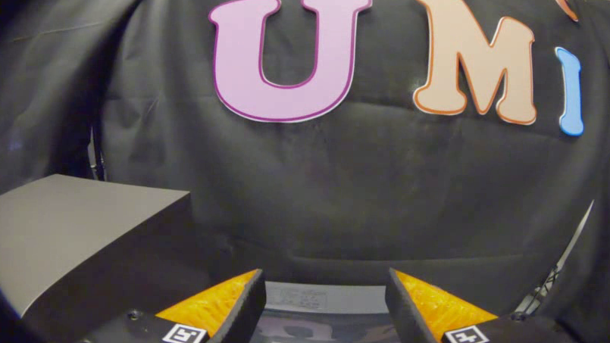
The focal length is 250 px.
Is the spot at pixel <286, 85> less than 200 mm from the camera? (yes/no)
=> No.
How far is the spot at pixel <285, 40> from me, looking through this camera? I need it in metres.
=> 0.385 m.
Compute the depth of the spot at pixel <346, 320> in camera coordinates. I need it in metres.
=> 0.297 m.
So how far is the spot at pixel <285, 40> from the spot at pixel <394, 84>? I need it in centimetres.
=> 21.2 cm.
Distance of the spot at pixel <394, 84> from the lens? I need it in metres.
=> 0.371 m.
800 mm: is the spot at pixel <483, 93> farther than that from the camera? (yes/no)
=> No.
